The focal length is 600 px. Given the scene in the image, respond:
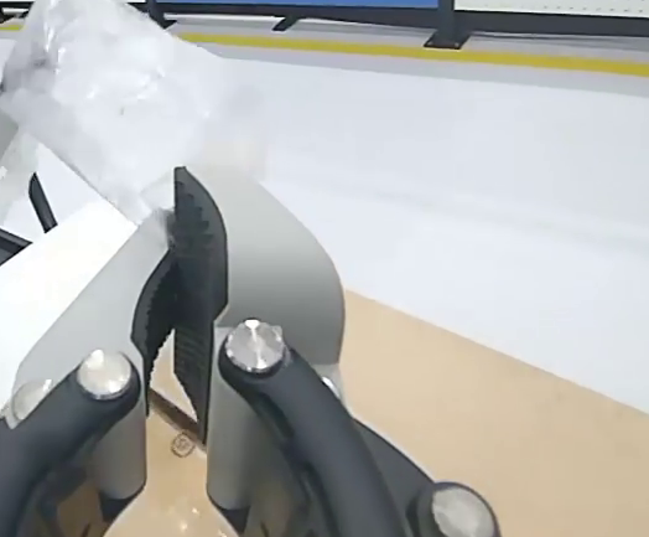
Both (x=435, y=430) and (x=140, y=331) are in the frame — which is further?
(x=435, y=430)

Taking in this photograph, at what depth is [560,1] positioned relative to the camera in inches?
83.09

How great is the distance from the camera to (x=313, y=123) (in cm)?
194.8

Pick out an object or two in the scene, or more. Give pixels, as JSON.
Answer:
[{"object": "plastic bag", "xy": [119, 108]}]

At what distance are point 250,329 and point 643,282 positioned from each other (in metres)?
1.437

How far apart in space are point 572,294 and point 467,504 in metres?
1.363

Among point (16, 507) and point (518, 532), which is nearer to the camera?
point (16, 507)

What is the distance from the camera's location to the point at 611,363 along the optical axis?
1232 millimetres

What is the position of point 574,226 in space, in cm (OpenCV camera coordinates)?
(55.6, -8.3, 150.7)

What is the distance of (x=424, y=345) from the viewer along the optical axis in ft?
1.031

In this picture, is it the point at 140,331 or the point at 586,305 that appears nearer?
the point at 140,331

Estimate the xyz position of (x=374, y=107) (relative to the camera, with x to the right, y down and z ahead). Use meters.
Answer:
(0.152, -0.489, 1.977)

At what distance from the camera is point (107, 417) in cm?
7.8

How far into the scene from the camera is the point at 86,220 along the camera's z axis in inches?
27.02

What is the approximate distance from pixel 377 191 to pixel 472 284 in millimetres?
390

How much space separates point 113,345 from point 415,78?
2.131m

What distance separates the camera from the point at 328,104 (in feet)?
6.633

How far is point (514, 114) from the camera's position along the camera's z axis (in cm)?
187.4
